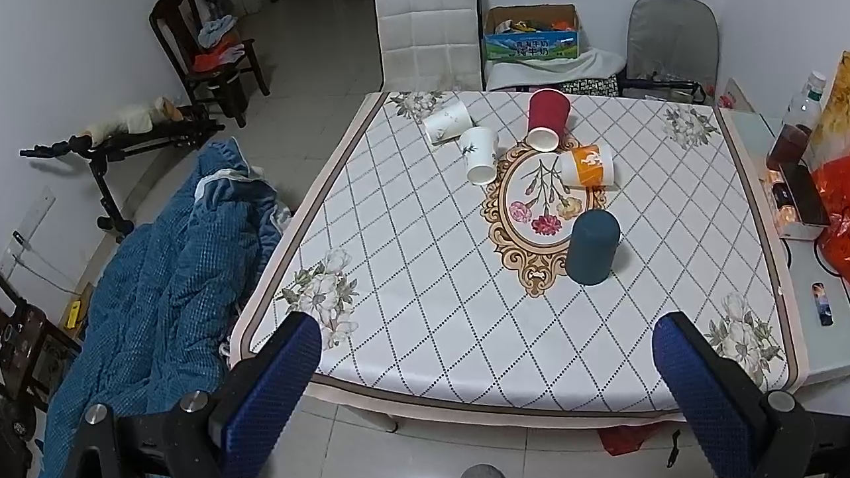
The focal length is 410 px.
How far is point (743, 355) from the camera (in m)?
0.483
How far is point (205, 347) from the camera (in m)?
0.860
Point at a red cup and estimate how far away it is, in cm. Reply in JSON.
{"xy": [549, 108], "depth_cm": 80.0}
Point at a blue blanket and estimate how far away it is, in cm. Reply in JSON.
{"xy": [170, 288], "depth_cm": 88.8}
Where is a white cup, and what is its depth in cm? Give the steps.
Position in the image: (476, 144)
Edges: (476, 127), (477, 184)
Apparent size = √((477 − 476)² + (184 − 127)²) = 57 px
True size ≈ 10.9 cm
Depth = focal length × true size ÷ apparent size = 410 × 10.9 ÷ 57 = 78.4 cm
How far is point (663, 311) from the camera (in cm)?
55.1
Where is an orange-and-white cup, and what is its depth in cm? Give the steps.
Position in the image: (586, 165)
Edges: (559, 170), (613, 163)
Apparent size = √((613 − 559)² + (170 − 163)²) = 54 px
True size ≈ 9.6 cm
Depth = focal length × true size ÷ apparent size = 410 × 9.6 ÷ 54 = 72.9 cm
